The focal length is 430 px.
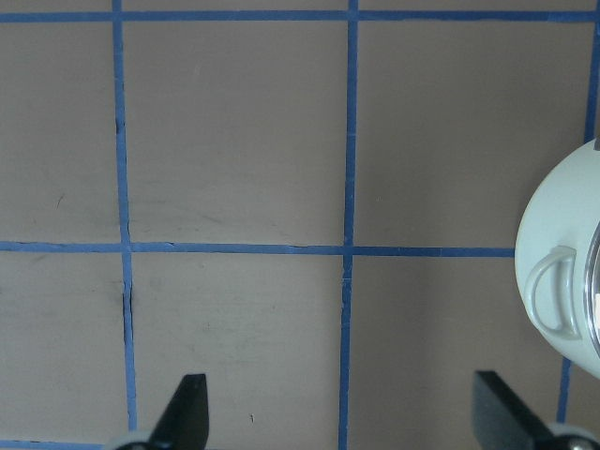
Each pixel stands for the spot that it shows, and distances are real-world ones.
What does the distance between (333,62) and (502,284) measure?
290 millimetres

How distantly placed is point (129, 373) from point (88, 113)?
0.286 m

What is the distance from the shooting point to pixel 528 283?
0.337m

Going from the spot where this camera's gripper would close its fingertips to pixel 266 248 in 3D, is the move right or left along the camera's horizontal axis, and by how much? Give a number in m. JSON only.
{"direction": "left", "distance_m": 0.052}

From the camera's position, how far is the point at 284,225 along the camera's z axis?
0.458 m

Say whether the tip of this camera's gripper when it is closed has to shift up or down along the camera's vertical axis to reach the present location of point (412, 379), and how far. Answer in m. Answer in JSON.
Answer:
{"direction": "down", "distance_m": 0.111}

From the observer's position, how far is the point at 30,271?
47.4 centimetres

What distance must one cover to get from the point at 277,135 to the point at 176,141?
0.106 meters

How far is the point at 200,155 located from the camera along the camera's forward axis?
45.1 centimetres

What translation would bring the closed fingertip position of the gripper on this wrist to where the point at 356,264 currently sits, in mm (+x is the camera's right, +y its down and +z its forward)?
(44, -15, 300)

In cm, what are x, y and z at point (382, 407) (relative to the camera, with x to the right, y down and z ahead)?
(8.7, 20.3, 47.9)

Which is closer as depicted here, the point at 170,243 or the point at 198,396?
the point at 198,396

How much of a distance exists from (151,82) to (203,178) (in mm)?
110

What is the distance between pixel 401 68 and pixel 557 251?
0.735ft

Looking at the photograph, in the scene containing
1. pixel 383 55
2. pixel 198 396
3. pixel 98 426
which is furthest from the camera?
pixel 98 426

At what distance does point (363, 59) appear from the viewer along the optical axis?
43.3 centimetres

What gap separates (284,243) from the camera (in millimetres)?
460

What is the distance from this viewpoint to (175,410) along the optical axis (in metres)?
0.120

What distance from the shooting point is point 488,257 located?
45.4cm

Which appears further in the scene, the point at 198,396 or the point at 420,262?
the point at 420,262

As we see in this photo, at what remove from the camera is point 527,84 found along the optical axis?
43.1 centimetres

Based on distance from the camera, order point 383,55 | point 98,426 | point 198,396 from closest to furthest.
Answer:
point 198,396, point 383,55, point 98,426

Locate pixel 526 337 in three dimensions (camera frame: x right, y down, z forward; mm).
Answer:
(238, 121, 463)

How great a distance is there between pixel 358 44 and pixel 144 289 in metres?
0.340

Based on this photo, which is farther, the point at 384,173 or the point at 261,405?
the point at 261,405

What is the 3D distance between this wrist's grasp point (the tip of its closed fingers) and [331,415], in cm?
35.8

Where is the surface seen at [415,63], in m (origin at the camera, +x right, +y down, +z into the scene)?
(0.111, -0.161, 0.432)
